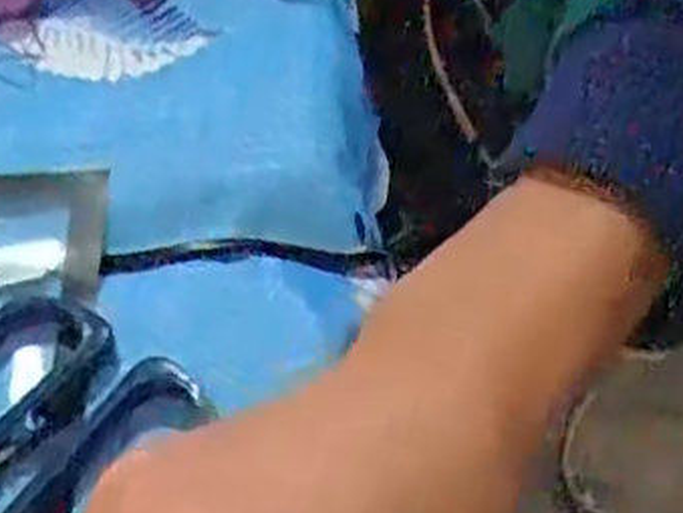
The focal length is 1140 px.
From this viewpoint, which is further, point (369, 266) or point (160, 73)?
point (160, 73)

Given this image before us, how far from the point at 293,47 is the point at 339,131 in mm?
38

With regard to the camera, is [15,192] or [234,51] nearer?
[15,192]

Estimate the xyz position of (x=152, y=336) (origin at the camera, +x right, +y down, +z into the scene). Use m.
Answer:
(-0.050, 0.021, 0.304)

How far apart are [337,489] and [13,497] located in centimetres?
10.8

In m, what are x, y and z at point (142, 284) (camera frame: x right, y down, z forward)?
(-0.055, 0.008, 0.317)

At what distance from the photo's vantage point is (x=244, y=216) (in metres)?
0.33

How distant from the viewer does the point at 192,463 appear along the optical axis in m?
0.21

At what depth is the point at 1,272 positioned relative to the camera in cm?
31.9

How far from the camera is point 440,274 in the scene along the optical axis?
251 mm

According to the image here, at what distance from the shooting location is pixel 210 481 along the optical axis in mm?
209

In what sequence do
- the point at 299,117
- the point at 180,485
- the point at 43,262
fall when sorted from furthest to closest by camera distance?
1. the point at 299,117
2. the point at 43,262
3. the point at 180,485

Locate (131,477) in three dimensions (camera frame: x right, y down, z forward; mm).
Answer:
(-38, 40, 210)

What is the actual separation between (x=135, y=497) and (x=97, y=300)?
0.12 m

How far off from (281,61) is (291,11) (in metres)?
0.02

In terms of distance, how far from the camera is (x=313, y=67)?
375 millimetres

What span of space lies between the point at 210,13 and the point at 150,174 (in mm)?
75

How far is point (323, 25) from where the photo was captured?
0.39 m

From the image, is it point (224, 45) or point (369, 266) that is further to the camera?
point (224, 45)

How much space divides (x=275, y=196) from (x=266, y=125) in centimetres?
2.9

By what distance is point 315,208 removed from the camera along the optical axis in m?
0.34

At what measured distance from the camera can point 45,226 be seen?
1.076ft

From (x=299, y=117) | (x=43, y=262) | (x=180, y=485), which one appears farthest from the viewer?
(x=299, y=117)
